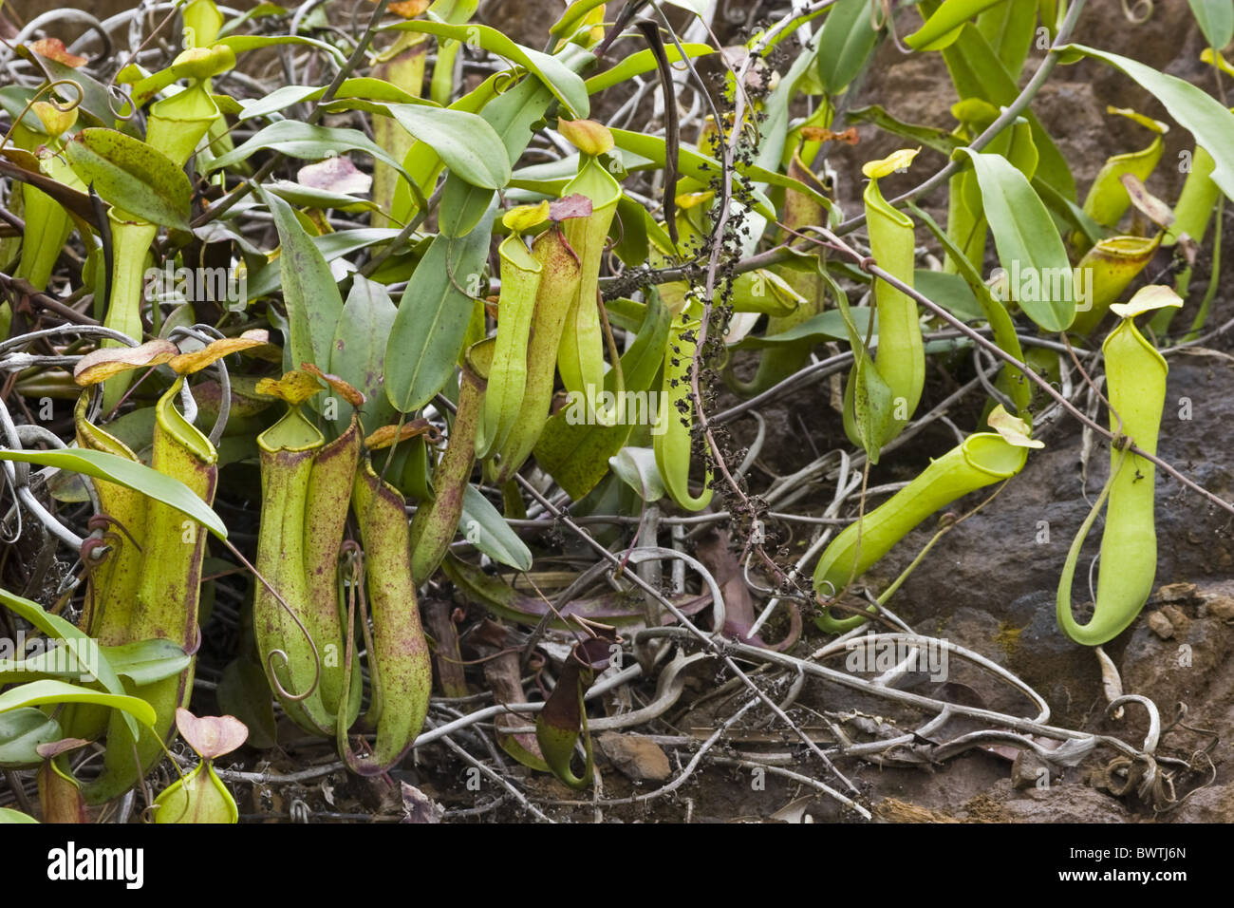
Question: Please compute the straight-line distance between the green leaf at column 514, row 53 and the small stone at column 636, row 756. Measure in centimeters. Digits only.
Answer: 36.4

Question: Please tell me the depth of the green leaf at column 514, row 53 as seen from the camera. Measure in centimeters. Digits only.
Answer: 77.1

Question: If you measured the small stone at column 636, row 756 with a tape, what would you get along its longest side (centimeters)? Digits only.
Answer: 4.2

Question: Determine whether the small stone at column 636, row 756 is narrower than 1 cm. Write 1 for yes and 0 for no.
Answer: 0

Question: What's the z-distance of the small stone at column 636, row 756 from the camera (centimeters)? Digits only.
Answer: 80.2

